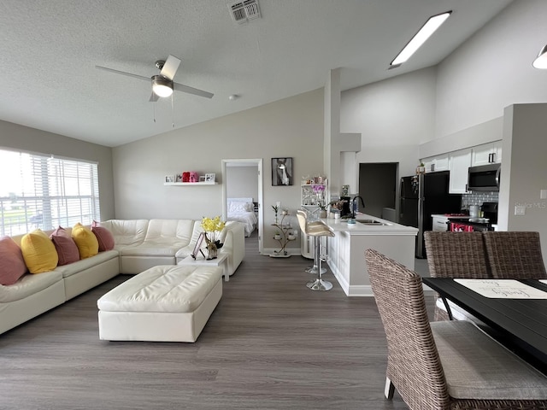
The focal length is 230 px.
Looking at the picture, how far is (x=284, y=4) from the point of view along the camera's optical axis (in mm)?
2398

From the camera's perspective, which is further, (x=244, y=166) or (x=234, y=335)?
(x=244, y=166)

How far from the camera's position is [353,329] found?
2.28m

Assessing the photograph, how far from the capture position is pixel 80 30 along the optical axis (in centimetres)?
212

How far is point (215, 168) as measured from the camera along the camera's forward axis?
5.05 metres

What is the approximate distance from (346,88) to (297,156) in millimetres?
2062

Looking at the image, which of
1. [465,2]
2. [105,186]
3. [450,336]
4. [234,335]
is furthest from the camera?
[105,186]

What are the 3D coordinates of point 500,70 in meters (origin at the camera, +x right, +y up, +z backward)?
(3.73, 2.22, -3.86)

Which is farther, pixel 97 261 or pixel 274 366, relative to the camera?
pixel 97 261

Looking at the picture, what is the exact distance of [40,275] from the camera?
2.57m

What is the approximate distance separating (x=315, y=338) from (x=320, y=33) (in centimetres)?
354

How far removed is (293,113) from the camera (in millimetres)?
4859

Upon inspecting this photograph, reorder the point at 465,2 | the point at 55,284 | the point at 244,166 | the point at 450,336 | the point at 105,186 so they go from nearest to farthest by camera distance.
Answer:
the point at 450,336 → the point at 55,284 → the point at 465,2 → the point at 105,186 → the point at 244,166

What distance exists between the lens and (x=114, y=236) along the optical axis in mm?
4398

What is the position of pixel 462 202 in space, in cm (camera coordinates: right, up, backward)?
(374, 6, -463)

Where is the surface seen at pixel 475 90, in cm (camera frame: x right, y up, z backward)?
(374, 211, -434)

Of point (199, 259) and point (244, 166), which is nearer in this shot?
point (199, 259)

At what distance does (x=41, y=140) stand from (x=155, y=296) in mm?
3475

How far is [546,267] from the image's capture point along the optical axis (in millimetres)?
3236

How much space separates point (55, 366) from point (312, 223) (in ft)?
9.78

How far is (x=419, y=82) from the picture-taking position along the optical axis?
5383 millimetres

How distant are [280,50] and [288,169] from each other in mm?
2209

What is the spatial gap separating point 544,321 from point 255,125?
186 inches
